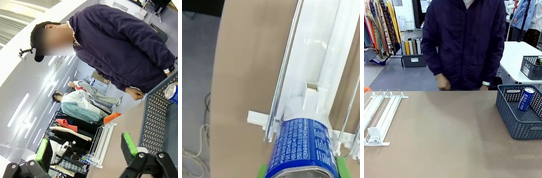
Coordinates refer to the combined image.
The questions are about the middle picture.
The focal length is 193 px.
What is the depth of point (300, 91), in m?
0.233
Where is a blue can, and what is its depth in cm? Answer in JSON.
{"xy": [304, 163], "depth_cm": 11.2}
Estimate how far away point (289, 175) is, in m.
0.112
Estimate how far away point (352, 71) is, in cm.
22.5
